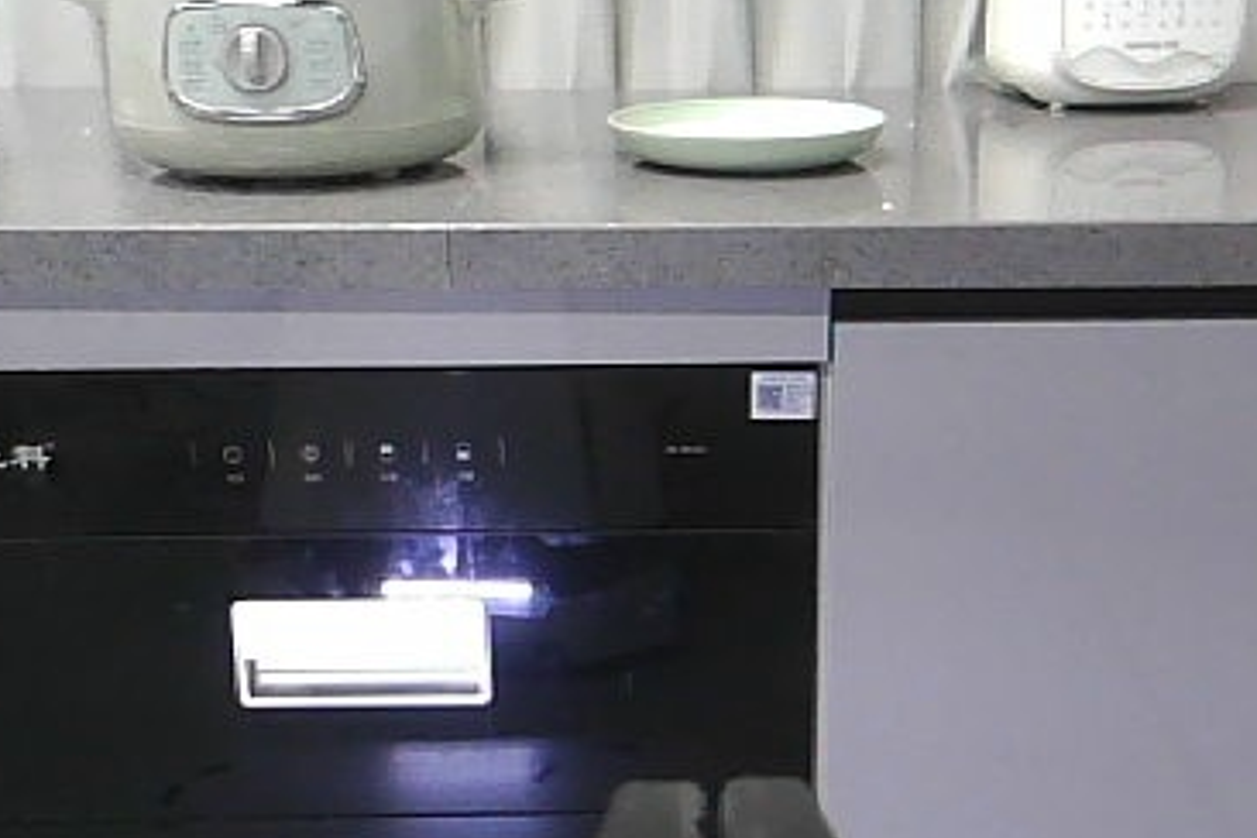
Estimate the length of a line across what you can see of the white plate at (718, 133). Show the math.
True size ≈ 17.7 cm
Opposite edges: (616, 133), (877, 133)
Size in pixels = 877 - 616 = 261 px
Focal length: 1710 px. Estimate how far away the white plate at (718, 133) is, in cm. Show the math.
Depth = focal length * true size / size in pixels = 1710 * 17.7 / 261 = 116.0 cm
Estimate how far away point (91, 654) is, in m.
1.106
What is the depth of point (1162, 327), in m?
1.029
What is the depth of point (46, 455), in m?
1.058
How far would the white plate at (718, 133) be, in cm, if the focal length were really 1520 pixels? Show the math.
Depth = focal length * true size / size in pixels = 1520 * 17.7 / 261 = 103.1 cm
